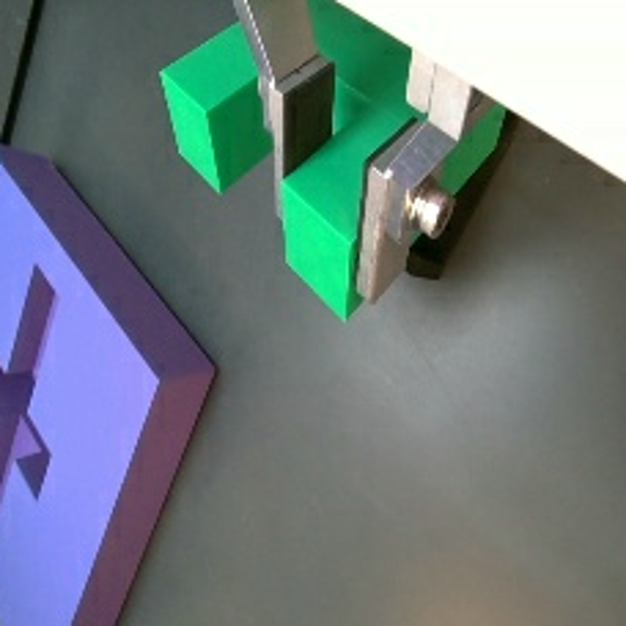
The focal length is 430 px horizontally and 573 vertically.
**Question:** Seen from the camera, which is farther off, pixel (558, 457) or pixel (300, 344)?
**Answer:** pixel (300, 344)

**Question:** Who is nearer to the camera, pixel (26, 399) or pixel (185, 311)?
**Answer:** pixel (185, 311)

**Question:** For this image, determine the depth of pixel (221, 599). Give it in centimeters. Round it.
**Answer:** 29 cm

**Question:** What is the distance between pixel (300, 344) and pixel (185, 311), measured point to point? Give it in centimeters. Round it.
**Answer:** 10 cm

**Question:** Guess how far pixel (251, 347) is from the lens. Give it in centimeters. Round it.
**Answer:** 28 cm

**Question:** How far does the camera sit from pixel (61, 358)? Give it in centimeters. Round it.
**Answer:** 29 cm

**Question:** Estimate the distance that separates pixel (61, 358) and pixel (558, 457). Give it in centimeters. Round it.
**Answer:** 30 cm

